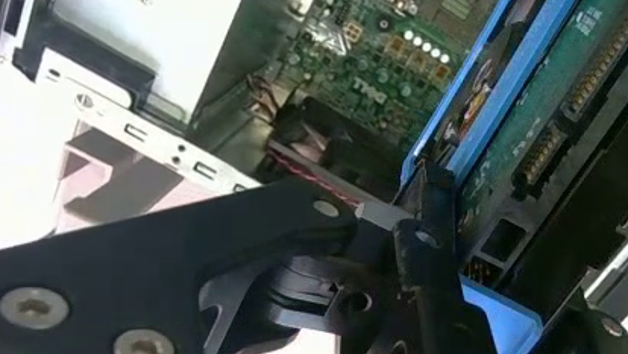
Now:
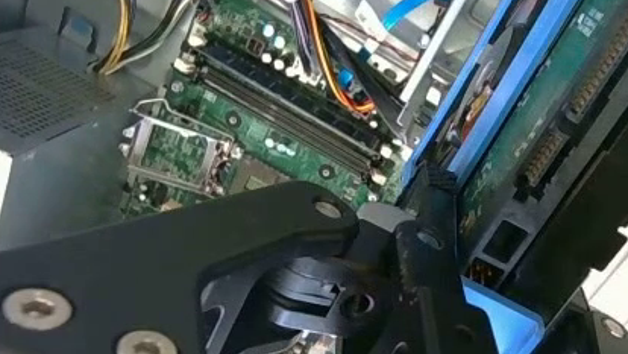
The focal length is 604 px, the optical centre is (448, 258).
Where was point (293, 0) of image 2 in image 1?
out of view
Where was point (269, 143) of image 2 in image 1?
out of view
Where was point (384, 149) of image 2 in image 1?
out of view
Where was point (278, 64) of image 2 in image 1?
out of view
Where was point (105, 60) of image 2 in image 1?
out of view
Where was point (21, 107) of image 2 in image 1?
out of view
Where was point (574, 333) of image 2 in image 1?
on the gripper
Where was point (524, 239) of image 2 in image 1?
moved
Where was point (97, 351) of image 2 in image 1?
on the gripper
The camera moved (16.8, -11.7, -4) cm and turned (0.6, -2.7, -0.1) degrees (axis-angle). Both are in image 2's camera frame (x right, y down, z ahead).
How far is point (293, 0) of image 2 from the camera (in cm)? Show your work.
Same point in image 1: out of view, so can't triangulate
Depth ~ 33.5 cm
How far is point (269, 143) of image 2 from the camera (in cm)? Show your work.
Same point in image 1: out of view, so can't triangulate
Depth ~ 42.8 cm
